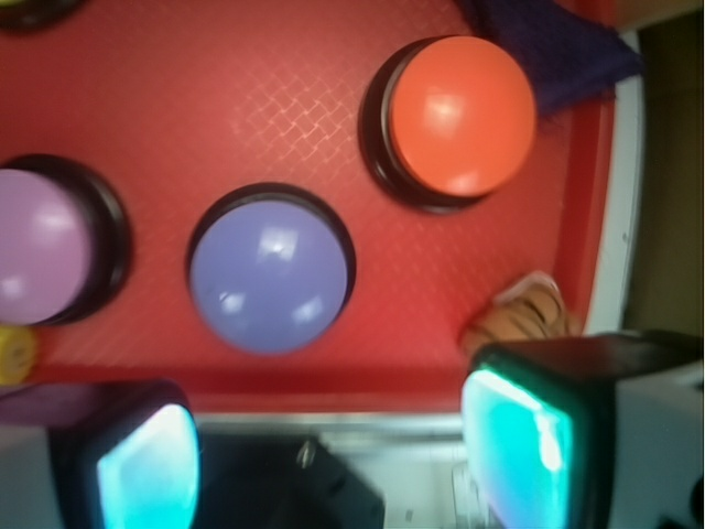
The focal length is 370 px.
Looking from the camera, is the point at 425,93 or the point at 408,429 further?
the point at 408,429

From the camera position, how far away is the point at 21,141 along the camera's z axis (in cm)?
16.9

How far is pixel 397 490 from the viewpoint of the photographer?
22.6 centimetres

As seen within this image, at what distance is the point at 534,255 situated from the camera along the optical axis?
0.685 ft

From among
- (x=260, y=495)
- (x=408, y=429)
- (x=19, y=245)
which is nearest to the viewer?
(x=19, y=245)

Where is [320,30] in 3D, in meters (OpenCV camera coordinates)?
(-0.007, -0.119, 0.176)

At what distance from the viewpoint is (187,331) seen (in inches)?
7.70

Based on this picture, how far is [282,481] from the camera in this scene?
17.9 centimetres

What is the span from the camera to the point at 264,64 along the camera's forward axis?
0.176 m

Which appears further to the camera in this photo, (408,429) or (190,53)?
(408,429)

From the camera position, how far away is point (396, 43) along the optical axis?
0.590ft

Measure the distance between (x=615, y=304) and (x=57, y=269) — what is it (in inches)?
12.53

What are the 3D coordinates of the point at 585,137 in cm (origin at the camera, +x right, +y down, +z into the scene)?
(14.0, -7.4, 19.3)

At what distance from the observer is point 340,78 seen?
18.0 centimetres

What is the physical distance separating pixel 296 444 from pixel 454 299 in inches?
4.65

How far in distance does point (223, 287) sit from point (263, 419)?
84 millimetres

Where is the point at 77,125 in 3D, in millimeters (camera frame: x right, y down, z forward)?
(-128, -72, 171)

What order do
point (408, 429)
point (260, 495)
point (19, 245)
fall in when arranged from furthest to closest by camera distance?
point (408, 429) → point (260, 495) → point (19, 245)

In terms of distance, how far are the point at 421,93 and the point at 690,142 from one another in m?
0.181

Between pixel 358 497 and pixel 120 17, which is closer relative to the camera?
pixel 120 17

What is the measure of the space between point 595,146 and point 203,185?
211 millimetres

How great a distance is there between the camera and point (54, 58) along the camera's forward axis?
0.165m
